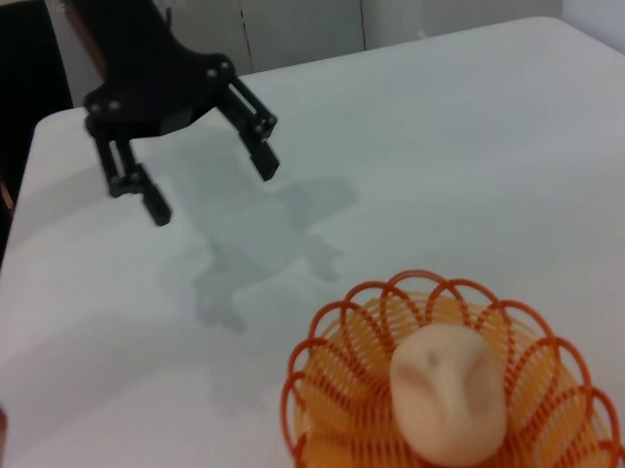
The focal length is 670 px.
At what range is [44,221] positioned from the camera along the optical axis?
21.50 inches

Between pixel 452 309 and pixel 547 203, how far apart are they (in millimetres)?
177

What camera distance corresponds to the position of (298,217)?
50.9 centimetres

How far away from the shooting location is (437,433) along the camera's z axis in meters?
0.28

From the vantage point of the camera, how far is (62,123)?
2.290 ft

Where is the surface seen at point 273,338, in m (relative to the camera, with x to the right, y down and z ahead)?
(-0.023, 0.064, 0.409)

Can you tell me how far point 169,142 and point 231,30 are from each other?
1.24 meters

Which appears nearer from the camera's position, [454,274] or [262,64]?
[454,274]

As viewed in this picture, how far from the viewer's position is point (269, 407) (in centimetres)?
36.6

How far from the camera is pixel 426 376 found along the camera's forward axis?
293 millimetres

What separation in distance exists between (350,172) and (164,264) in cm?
17.0

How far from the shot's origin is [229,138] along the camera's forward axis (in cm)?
63.1

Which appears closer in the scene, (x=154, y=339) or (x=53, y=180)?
(x=154, y=339)

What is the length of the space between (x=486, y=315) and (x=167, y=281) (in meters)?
0.23

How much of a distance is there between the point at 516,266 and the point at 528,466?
0.17 metres

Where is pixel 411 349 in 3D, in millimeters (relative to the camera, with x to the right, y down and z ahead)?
(45, 53, 305)

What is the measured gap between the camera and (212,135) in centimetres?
63.9

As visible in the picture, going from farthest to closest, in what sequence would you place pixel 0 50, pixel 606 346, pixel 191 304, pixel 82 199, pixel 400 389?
pixel 0 50, pixel 82 199, pixel 191 304, pixel 606 346, pixel 400 389

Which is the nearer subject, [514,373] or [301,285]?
[514,373]

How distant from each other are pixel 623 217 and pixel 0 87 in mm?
1196

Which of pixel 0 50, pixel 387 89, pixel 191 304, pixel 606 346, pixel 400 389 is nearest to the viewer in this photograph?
pixel 400 389

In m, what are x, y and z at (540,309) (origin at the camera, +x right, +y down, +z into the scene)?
(0.135, 0.045, 0.399)

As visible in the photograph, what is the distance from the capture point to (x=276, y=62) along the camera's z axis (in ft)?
6.19
